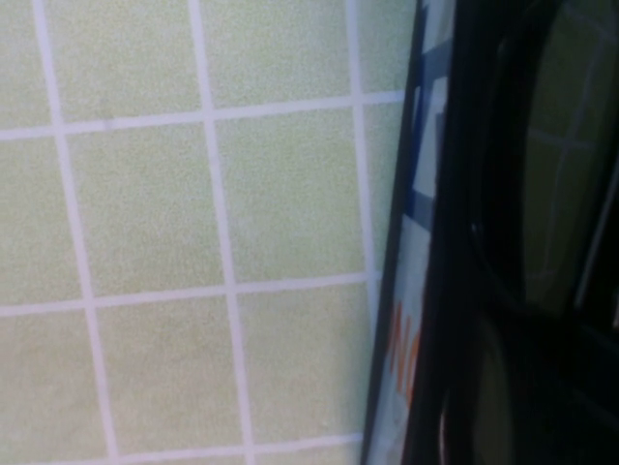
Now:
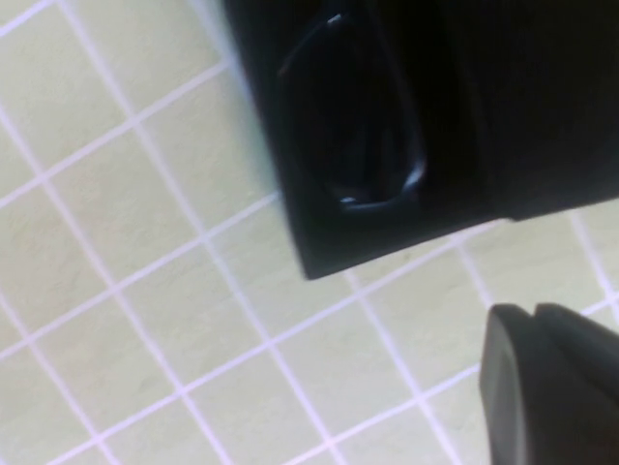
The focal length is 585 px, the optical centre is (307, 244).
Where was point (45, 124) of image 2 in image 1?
[127, 247]
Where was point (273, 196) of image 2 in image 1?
[350, 437]
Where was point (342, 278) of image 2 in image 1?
out of view
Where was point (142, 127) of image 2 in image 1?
[240, 300]
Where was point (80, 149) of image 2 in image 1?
[154, 292]
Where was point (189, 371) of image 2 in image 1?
out of view
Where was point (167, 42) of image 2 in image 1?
[318, 225]
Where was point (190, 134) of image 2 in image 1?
[291, 331]
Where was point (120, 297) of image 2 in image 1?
out of view
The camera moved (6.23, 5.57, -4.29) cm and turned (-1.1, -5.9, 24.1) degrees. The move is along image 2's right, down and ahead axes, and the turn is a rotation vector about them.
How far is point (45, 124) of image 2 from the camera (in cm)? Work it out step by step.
Match in image 1: (127, 247)
Lens distortion: small
With the camera's turn undone = (127, 247) rotated by (1.1, 5.9, -24.1) degrees = (204, 295)
Disparity in y = 295 - 124 = 171 px
Pixels from centre = 295 - 244 = 51 px
Depth = (focal length · move down - pixels from centre · move ahead) / disparity = (585 · 5.57 - 51 · (-4.29)) / 171 = (3258.45 - (-218.79)) / 171 = 3477.24 / 171 = 20.3 cm
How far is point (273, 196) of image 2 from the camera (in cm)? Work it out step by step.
Match in image 1: (350, 437)
Lens distortion: small
With the camera's turn undone = (350, 437) rotated by (1.1, 5.9, -24.1) degrees = (483, 381)
Disparity in x = 483 - 273 = 210 px
Pixels from centre = 483 - 307 = 176 px
Depth = (focal length · move right - pixels from centre · move ahead) / disparity = (585 · 6.23 - 176 · (-4.29)) / 210 = (3644.55 - (-755.04)) / 210 = 4399.59 / 210 = 21.0 cm
